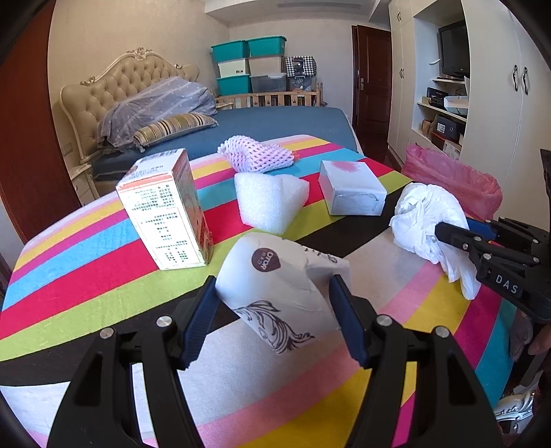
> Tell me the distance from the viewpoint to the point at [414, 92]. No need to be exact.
143 cm
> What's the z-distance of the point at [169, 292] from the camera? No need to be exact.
17 cm
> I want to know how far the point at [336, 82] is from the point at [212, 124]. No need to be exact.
314 cm
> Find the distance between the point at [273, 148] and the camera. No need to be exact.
32 cm
